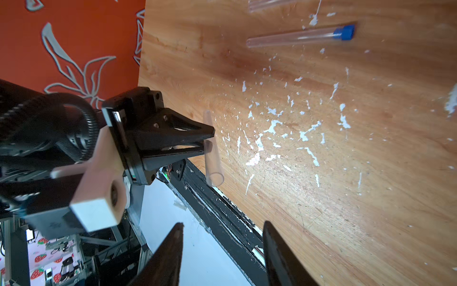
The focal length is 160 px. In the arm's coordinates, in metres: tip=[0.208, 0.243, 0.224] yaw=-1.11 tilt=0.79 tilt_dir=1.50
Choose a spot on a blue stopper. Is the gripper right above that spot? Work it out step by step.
Blue stopper: at (346, 31)
Where the gripper would land: (311, 164)
Offset right in the image ≈ 0.035 m
Offset up in the image ≈ 0.168 m
Image right, in the arm's axes = (cos(yaw), sin(yaw)) = (cos(-1.11), sin(-1.11)) = (0.445, -0.896)
Image up, in the arm's axes = (-sin(yaw), cos(yaw)) = (0.896, 0.445)
Move = offset right · image right + offset up · image up = 0.035 · (0.445, -0.896) + 0.168 · (0.896, 0.445) = (0.166, 0.043) m
Goal = tip + move = (0.208, 0.243) + (0.166, 0.043) = (0.374, 0.286) m
Distance to move = √(0.166² + 0.043²) = 0.171 m
Lined up (within 0.02 m)? 0.171 ≥ 0.02, so no
